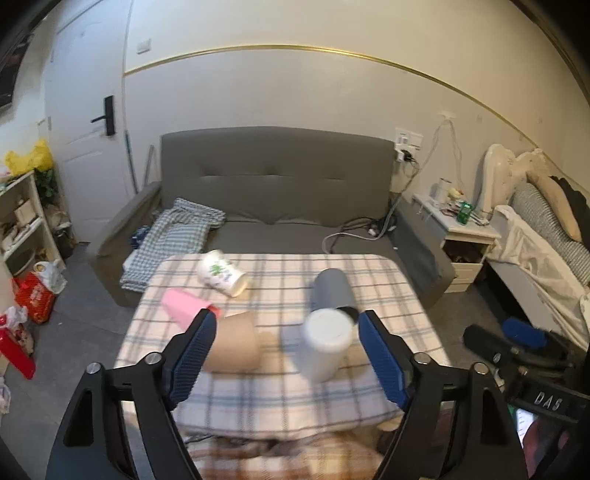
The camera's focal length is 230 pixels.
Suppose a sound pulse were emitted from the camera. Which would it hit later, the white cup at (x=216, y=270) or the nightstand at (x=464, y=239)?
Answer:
the nightstand
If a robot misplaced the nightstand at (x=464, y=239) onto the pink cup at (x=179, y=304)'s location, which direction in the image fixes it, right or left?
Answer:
right
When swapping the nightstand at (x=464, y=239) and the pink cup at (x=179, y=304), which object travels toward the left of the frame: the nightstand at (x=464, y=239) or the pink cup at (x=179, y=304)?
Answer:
the nightstand
